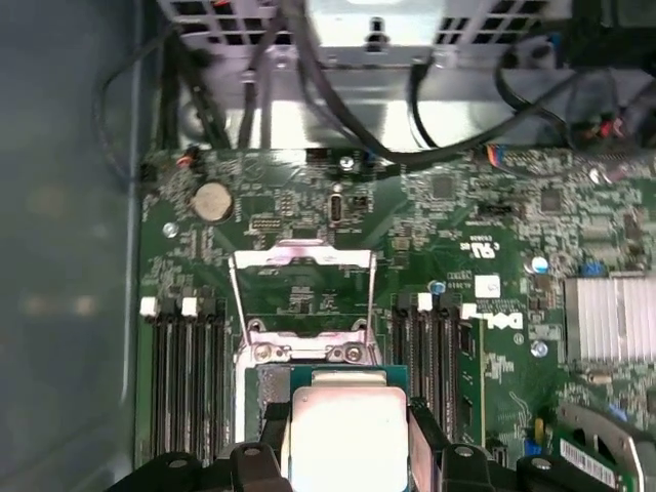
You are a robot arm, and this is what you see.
[request] Tell me the distance from the viewpoint to the surface at (x=352, y=200).
A. 11 centimetres
B. 22 centimetres
[reply] B.
[request] Under 30 centimetres from the camera, the surface at (x=486, y=147)?
A. Yes
B. No
[reply] A.
[request] Estimate the distance from the camera to the surface at (x=101, y=64).
A. 10 centimetres
B. 19 centimetres
[reply] B.
[request] Compute the depth of the surface at (x=117, y=55) in camera coordinates.
A. 11 centimetres
B. 20 centimetres
C. 37 centimetres
[reply] B.
[request] Checking: how far is the surface at (x=272, y=314) from my camera right now?
A. 14 centimetres
B. 21 centimetres
[reply] B.
[request] What is the true 3D distance from the surface at (x=408, y=404) to the surface at (x=272, y=314)?
A. 9 centimetres
B. 16 centimetres
[reply] A.
